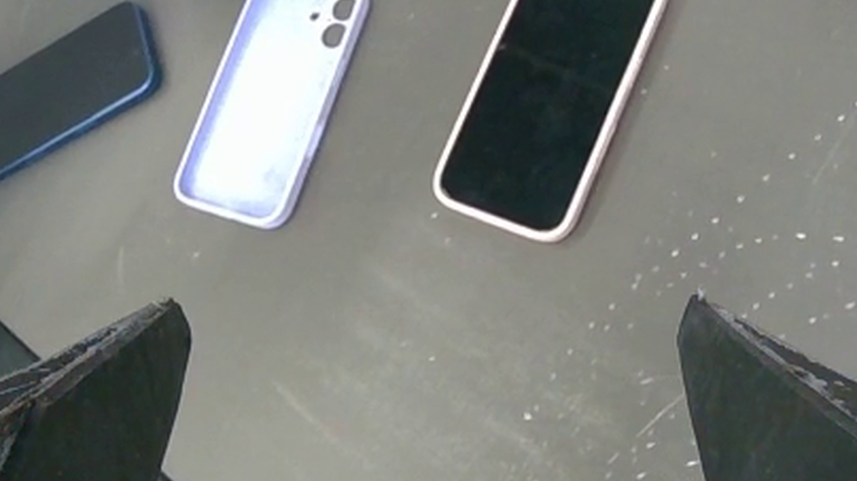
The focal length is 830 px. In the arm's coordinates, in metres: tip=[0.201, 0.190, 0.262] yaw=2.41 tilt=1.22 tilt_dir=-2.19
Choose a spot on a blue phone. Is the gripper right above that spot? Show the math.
Blue phone: pixel (94, 73)
Going straight down, the gripper lands at: (607, 424)
Gap right in the picture ≈ -0.304 m
Gap up in the picture ≈ 0.219 m
Picture right, in the arm's axes = (cos(yaw), sin(yaw)) = (cos(2.41), sin(2.41)) = (-0.744, 0.668)
Picture up, in the arm's axes = (-sin(yaw), cos(yaw)) = (-0.668, -0.744)
Move = gap right * picture right + gap up * picture up = -0.304 * (-0.744, 0.668) + 0.219 * (-0.668, -0.744) = (0.080, -0.366) m
Goal = tip + move = (0.201, 0.190) + (0.080, -0.366) = (0.281, -0.176) m
Length of the move = sqrt(0.080^2 + (-0.366)^2) = 0.375 m
Lined up (within 0.02 m)? 0.375 >= 0.02, so no
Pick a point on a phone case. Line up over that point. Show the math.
Phone case: pixel (276, 83)
Going straight down, the gripper lands at: (607, 424)
Gap right in the picture ≈ -0.177 m
Gap up in the picture ≈ 0.194 m
Picture right, in the arm's axes = (cos(yaw), sin(yaw)) = (cos(2.41), sin(2.41)) = (-0.744, 0.668)
Picture up, in the arm's axes = (-sin(yaw), cos(yaw)) = (-0.668, -0.744)
Move = gap right * picture right + gap up * picture up = -0.177 * (-0.744, 0.668) + 0.194 * (-0.668, -0.744) = (0.002, -0.263) m
Goal = tip + move = (0.201, 0.190) + (0.002, -0.263) = (0.203, -0.073) m
Length of the move = sqrt(0.002^2 + (-0.263)^2) = 0.263 m
Lined up before moving (within 0.02 m)? 0.263 >= 0.02, so no
